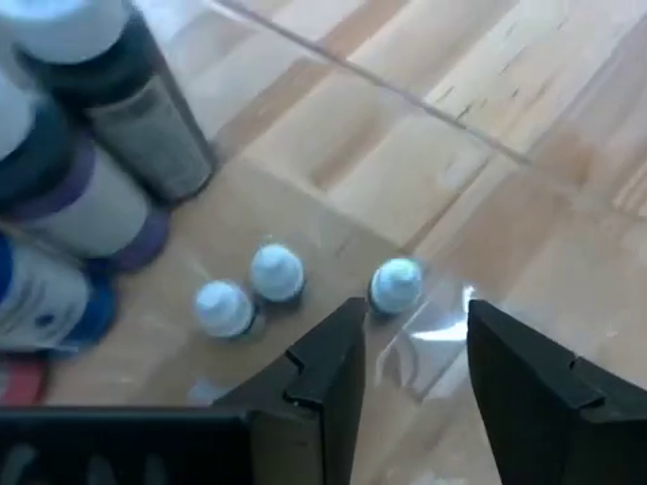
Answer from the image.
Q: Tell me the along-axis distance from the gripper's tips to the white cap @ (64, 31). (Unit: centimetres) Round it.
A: About 2 centimetres
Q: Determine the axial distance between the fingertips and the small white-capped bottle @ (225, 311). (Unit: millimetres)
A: About 25 millimetres
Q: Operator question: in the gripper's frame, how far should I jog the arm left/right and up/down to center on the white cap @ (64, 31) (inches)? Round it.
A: 3 inches left; 3 inches up
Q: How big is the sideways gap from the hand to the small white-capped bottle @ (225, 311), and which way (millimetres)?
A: 60 millimetres left
